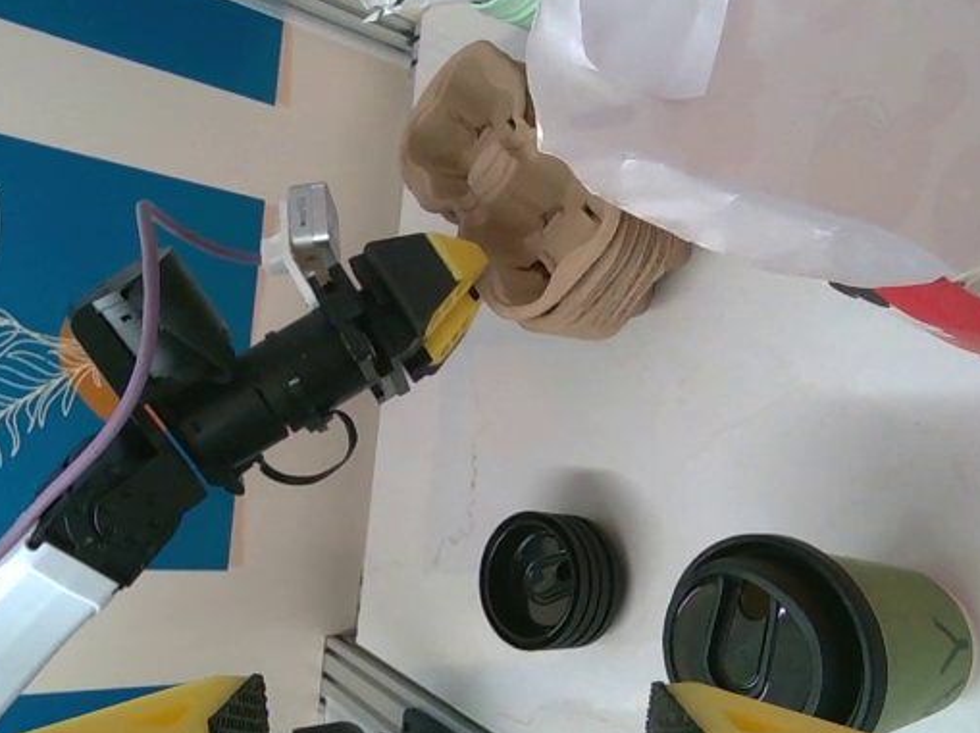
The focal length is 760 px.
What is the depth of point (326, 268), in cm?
44.5
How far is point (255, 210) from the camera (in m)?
0.84
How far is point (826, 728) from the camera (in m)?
0.08
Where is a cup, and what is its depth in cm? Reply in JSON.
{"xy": [859, 643], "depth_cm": 25.7}
